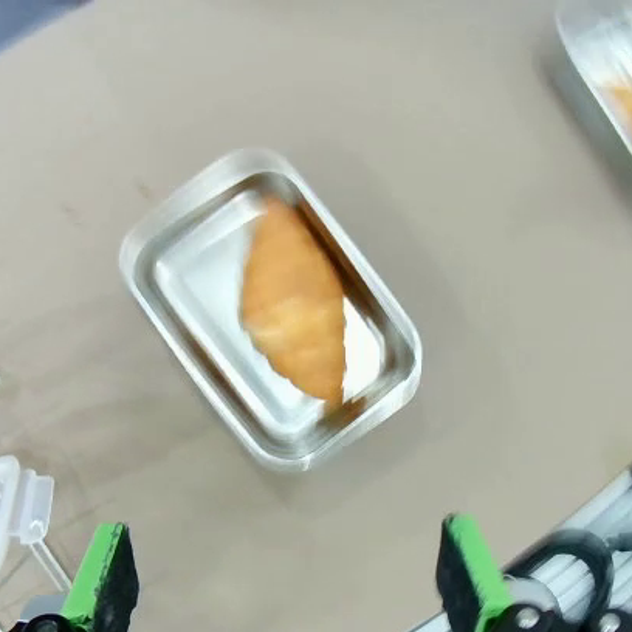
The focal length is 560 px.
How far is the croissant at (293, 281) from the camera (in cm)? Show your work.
Physical span: about 11.6 cm
Opposite edges: (293, 209), (293, 383)
Apparent span = 383 - 209 = 174 px
Distance from the camera = focal length * physical span / apparent span = 560 * 11.6 / 174 = 37.3 cm
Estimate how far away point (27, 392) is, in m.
0.398
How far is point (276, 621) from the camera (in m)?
0.416
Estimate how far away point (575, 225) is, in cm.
40.1
